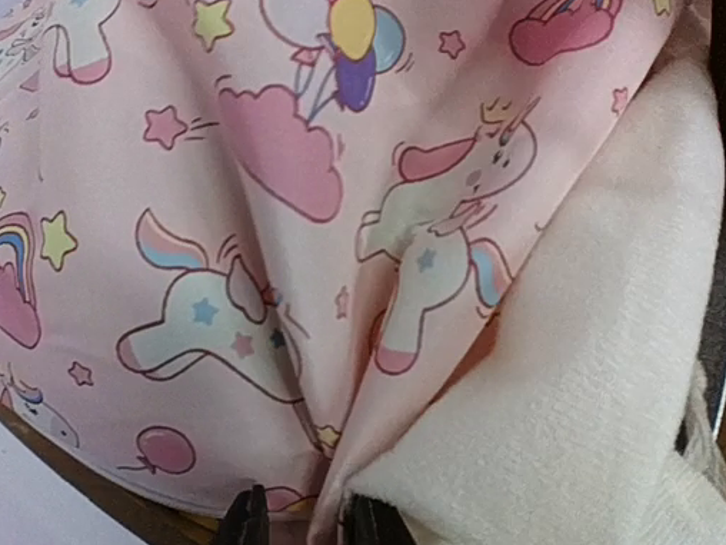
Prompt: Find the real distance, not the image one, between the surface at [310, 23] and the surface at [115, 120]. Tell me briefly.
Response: It's about 49 millimeters.

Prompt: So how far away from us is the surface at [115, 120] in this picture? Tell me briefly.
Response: About 96 millimeters.

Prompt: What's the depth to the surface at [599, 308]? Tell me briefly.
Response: Close to 86 millimeters.

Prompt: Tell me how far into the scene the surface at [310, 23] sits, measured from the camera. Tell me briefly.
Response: 98 millimeters, roughly.

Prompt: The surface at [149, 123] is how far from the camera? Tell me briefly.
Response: 97 millimeters, roughly.

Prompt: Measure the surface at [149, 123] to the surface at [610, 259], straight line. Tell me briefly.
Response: About 101 millimeters, straight-line.

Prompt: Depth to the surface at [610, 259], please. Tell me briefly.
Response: Its depth is about 89 millimeters.

